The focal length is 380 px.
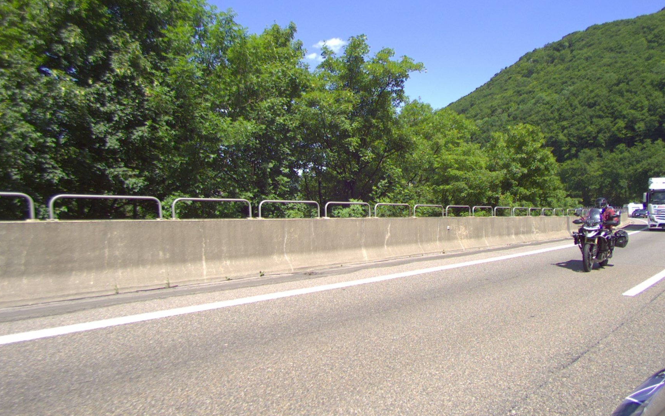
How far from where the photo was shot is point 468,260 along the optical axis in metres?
10.9

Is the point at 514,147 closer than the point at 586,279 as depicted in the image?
No

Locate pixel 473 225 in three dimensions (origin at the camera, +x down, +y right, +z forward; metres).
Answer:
(0.65, 5.30, 14.47)

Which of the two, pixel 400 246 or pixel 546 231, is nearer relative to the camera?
pixel 400 246

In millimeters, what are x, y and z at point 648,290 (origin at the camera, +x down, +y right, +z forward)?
(1443, 5769, 7035)

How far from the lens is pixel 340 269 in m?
9.13

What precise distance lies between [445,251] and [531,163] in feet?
78.8

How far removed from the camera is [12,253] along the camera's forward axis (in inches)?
222

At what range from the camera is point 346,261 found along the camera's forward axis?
9866 mm

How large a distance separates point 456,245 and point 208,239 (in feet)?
29.7

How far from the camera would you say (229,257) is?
25.8 ft

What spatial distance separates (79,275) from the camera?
6146mm

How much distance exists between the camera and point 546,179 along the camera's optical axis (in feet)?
107

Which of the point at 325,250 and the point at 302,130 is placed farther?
the point at 302,130

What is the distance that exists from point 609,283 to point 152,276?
28.8 feet

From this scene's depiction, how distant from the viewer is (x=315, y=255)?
934cm

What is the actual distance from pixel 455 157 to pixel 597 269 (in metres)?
17.0

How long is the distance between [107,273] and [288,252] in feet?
12.1

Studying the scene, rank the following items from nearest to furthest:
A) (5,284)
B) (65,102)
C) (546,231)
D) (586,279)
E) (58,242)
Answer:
(5,284), (58,242), (586,279), (65,102), (546,231)

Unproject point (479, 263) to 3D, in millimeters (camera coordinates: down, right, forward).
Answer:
(1451, 4020, 10495)

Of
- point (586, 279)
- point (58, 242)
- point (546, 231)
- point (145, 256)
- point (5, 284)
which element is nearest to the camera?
point (5, 284)

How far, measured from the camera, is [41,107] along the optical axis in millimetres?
9291

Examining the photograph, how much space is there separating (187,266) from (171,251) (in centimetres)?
40
